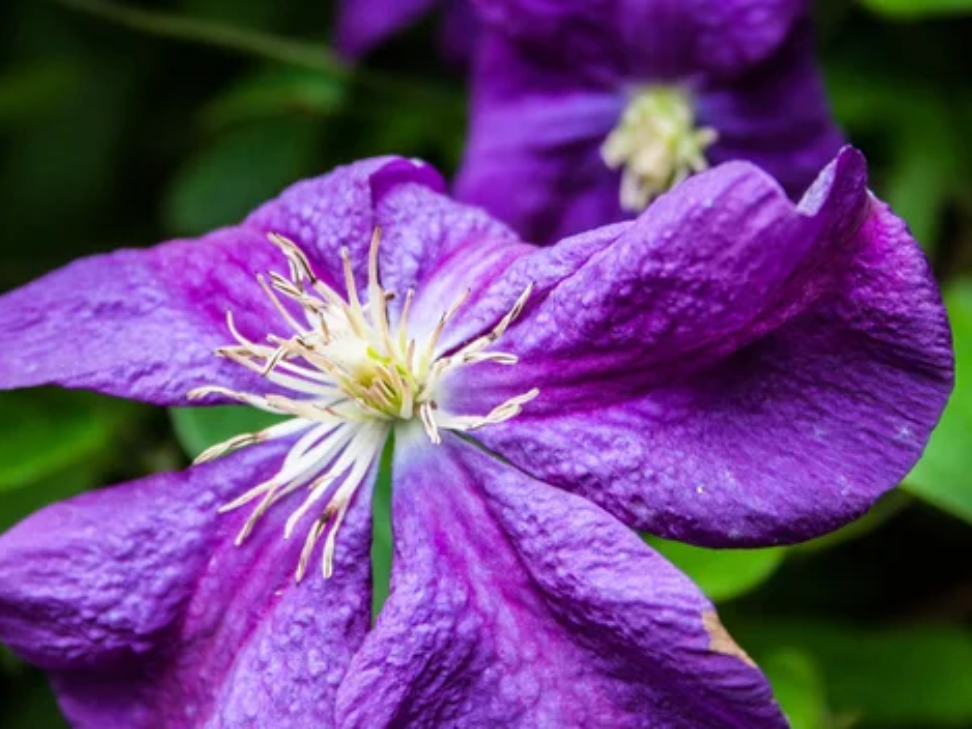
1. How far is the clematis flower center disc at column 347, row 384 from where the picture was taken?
19.9 cm
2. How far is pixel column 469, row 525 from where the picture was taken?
19.2 cm
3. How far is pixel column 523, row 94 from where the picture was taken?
23.7 cm
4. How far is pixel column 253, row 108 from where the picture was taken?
27.6 cm
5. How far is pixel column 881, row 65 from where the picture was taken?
27.0 cm
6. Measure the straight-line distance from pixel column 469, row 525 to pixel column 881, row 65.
10.3 cm
